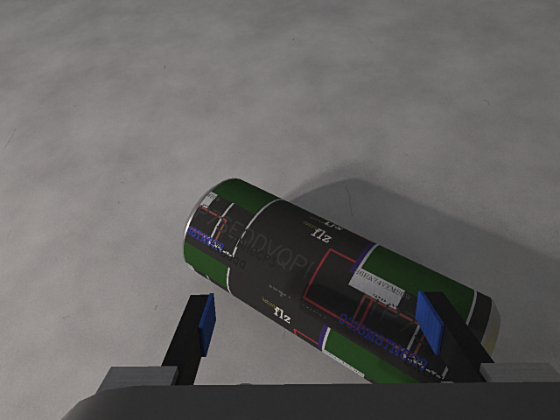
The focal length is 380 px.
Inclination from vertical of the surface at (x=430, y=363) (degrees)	51°
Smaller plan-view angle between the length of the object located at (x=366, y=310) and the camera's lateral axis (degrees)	34°
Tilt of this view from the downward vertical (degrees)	37°
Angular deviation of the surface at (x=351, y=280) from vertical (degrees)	80°
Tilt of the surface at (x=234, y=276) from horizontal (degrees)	62°
